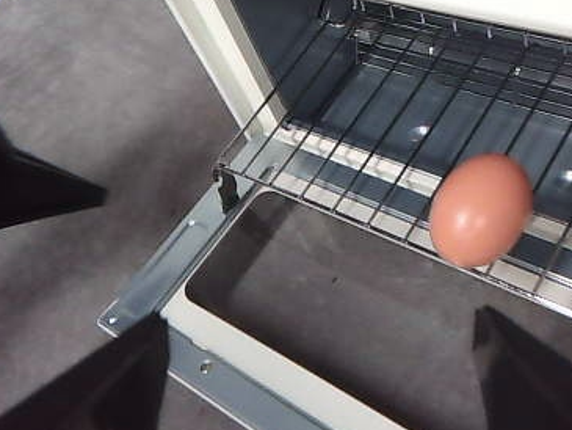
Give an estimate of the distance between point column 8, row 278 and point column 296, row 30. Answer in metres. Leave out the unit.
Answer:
0.286
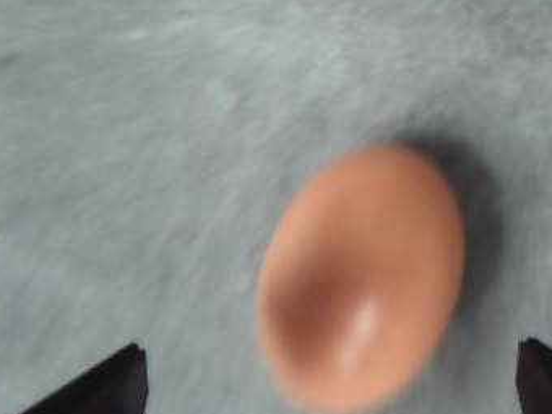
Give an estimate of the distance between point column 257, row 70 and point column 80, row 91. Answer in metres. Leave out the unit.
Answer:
0.055
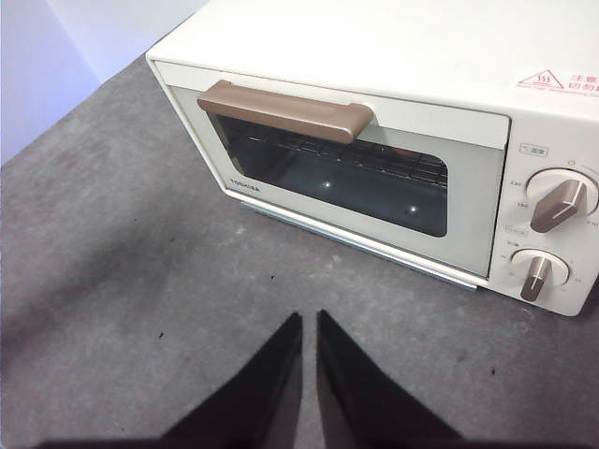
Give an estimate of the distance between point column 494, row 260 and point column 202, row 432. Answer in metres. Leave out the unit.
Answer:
0.289
